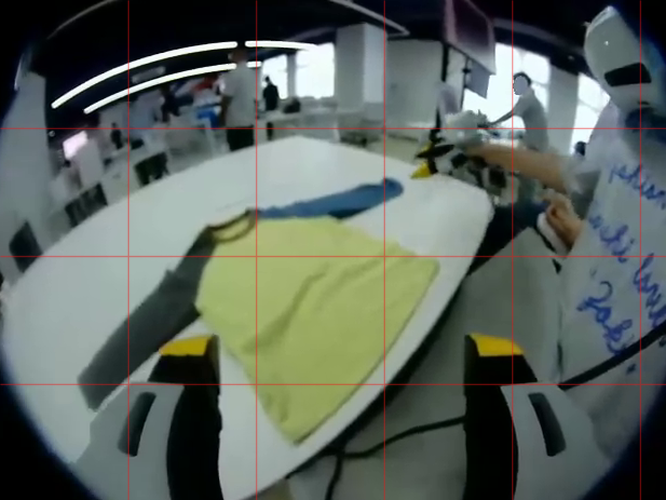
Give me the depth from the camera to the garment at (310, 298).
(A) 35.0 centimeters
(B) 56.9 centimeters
(A) 35.0 centimeters
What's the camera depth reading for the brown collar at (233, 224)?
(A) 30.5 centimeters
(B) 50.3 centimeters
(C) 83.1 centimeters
(B) 50.3 centimeters
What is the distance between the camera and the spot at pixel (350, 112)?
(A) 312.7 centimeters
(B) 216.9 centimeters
(A) 312.7 centimeters
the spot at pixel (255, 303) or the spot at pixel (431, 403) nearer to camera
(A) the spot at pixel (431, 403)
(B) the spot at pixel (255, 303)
(A) the spot at pixel (431, 403)
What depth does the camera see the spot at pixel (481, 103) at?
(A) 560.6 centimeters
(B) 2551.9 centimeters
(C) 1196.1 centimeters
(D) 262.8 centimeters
(D) 262.8 centimeters
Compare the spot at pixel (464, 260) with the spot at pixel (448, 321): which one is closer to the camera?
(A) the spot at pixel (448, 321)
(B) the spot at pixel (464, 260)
(A) the spot at pixel (448, 321)
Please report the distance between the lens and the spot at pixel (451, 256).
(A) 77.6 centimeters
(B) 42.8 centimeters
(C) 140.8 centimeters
(B) 42.8 centimeters
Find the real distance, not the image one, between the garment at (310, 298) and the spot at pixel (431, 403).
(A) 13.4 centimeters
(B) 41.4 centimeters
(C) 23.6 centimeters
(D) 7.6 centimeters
(C) 23.6 centimeters
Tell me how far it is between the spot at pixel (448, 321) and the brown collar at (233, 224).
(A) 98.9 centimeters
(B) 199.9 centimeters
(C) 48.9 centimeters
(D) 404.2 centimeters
(C) 48.9 centimeters
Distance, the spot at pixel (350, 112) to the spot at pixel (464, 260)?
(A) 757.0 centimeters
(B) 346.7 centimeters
(B) 346.7 centimeters
